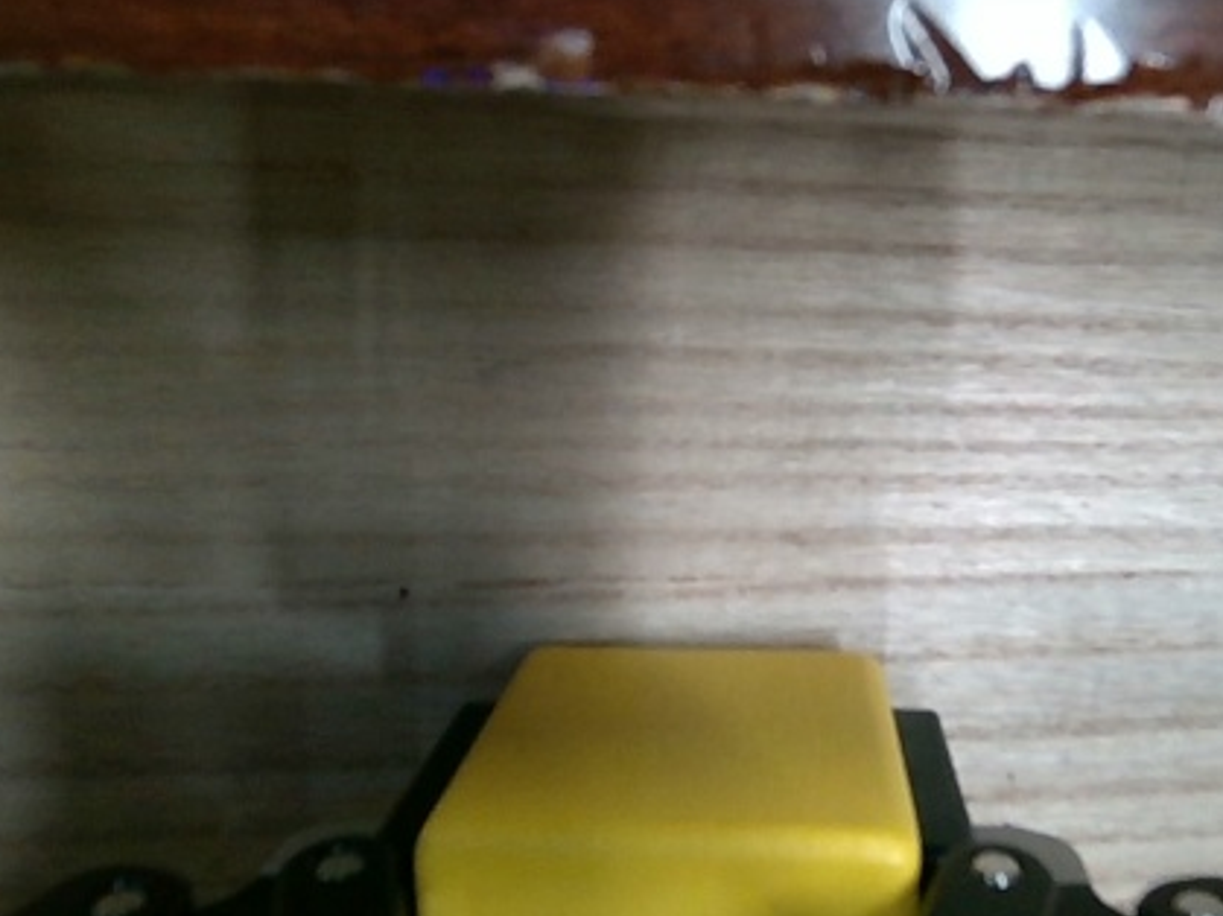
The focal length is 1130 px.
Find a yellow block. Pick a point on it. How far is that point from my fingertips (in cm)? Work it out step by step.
Where the fingertips would meet: at (706, 771), depth: about 16.4 cm
Yellow block: at (672, 853), depth: about 11.4 cm
Ahead = object depth - fingertip depth = 11.4 - 16.4 = -5.0 cm
Right of the fingertips: about 0.0 cm
Down from the fingertips: about -1.0 cm
Total distance = sqrt(ahead^2 + right^2 + down^2) = sqrt((-5.0)^2 + 0.0^2 + (-1.0)^2) = 5.1 cm
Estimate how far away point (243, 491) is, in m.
0.153
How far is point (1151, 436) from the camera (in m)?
0.166
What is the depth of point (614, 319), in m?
0.155
